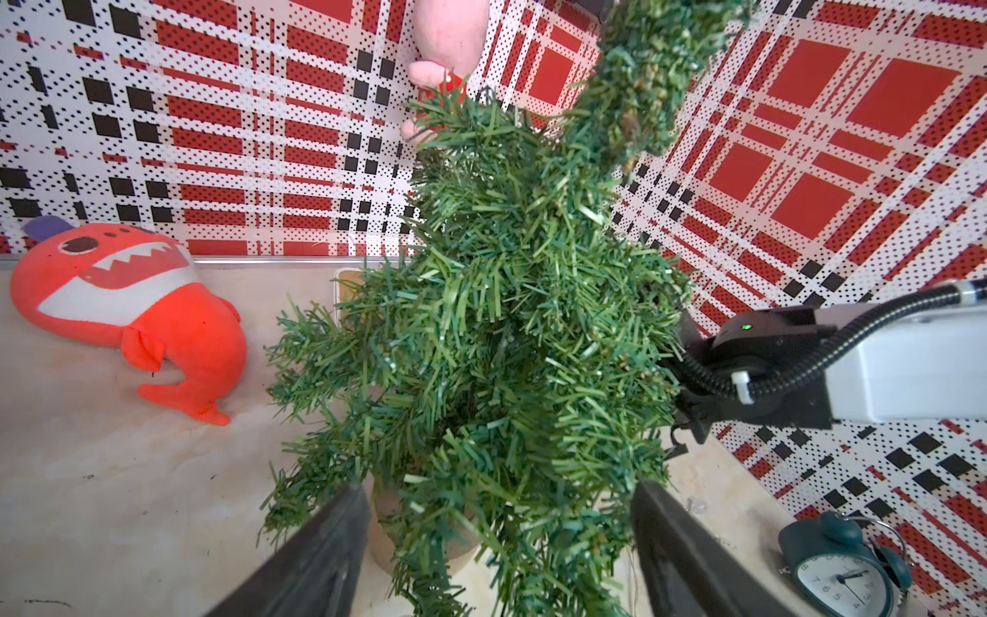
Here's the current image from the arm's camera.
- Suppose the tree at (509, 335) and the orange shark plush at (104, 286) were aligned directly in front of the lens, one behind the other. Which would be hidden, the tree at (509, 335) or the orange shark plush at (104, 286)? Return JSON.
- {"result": "the orange shark plush"}
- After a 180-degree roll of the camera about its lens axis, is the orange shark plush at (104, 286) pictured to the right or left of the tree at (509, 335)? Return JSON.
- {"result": "right"}
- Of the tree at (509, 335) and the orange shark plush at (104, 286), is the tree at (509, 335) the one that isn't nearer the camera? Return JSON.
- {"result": "no"}
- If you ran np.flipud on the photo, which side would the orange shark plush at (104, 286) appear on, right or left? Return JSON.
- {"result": "left"}
